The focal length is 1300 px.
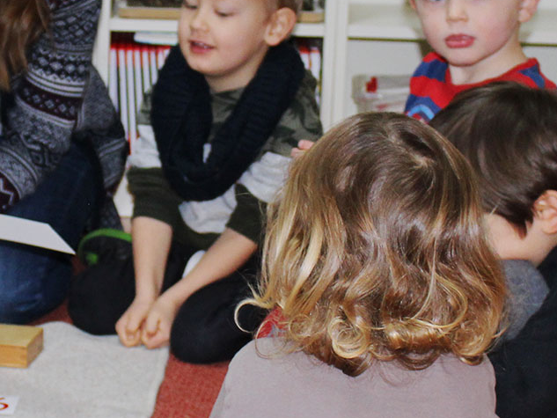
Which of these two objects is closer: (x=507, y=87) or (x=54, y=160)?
(x=507, y=87)

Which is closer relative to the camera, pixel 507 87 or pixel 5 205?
pixel 507 87

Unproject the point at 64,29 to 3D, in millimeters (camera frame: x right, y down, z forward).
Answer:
(-320, -270, 1928)

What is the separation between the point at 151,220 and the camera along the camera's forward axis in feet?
6.48

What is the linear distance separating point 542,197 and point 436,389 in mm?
349

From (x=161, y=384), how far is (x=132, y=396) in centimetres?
8

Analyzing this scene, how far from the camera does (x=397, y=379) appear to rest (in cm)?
104

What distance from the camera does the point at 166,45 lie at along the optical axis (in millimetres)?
2589

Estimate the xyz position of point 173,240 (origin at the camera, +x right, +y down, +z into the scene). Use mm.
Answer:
(-166, 50, 2059)

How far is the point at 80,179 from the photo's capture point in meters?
2.06

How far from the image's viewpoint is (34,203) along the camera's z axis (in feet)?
6.50

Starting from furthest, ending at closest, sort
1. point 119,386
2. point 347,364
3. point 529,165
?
point 119,386 > point 529,165 > point 347,364

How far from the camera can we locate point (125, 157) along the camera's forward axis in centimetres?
220

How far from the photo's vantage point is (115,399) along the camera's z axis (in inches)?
67.6

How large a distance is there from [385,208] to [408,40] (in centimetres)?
189

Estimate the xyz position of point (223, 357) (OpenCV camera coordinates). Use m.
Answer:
(-0.08, 0.21, 1.87)

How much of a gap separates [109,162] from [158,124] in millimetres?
217

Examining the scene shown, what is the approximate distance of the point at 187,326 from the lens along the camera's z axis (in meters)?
1.86

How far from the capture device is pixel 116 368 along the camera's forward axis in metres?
1.82

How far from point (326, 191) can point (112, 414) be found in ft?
2.40

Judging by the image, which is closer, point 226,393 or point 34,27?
point 226,393

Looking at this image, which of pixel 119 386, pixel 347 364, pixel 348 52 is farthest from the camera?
pixel 348 52

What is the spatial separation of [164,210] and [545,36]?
39.3 inches
